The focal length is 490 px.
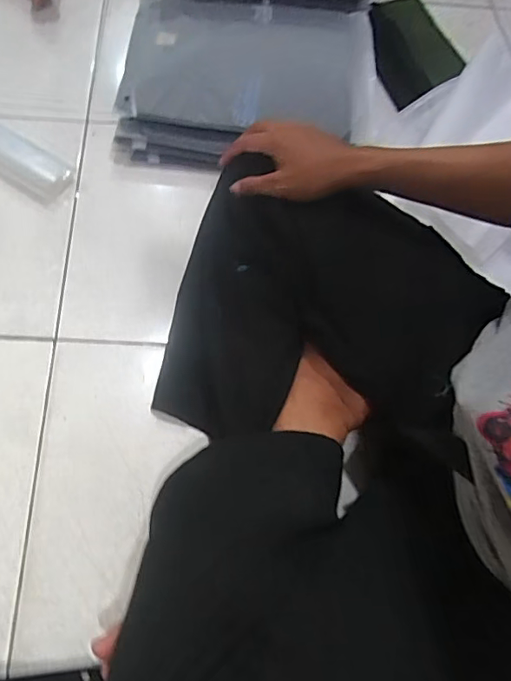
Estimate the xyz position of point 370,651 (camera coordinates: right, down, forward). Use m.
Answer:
(0.094, 0.275, 0.468)

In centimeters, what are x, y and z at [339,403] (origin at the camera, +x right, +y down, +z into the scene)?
(8.5, 6.9, 57.5)

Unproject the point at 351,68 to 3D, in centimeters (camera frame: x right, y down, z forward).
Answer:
(14.6, -44.9, 83.1)

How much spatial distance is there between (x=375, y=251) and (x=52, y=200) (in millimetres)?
461

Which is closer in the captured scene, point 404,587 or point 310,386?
point 404,587

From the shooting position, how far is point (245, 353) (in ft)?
1.843

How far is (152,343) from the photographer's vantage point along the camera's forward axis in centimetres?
64.4

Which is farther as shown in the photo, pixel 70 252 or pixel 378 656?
pixel 70 252

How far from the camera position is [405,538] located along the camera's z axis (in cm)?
51.7

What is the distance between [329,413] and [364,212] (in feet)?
0.770

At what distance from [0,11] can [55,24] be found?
0.351 ft

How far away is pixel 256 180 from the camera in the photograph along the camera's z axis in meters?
0.553

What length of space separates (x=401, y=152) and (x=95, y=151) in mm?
475

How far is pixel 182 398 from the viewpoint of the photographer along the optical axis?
0.605 meters

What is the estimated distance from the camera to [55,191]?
68.8 cm

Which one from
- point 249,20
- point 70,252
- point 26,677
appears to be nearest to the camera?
point 26,677

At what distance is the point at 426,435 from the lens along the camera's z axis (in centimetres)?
46.7

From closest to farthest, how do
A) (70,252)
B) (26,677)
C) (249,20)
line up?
(26,677)
(70,252)
(249,20)

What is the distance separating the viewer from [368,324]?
0.562m

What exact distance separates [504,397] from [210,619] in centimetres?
31.5

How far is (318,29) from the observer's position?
84.7 cm

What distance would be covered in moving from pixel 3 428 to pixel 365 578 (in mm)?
428

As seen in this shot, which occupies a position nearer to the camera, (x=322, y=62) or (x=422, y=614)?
(x=422, y=614)
